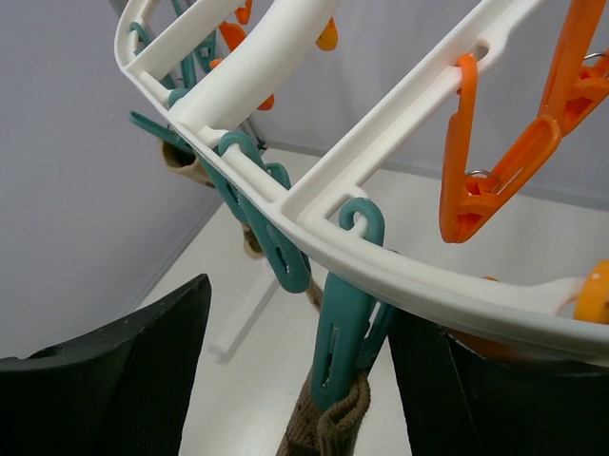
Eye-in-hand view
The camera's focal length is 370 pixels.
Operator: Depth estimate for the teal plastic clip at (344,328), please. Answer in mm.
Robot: 109 mm
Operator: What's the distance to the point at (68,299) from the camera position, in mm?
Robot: 652 mm
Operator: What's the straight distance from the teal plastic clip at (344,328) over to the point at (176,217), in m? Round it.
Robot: 0.74 m
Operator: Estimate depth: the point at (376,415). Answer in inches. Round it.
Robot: 18 in
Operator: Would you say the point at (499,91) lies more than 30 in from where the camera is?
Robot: No
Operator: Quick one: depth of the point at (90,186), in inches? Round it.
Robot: 25 in
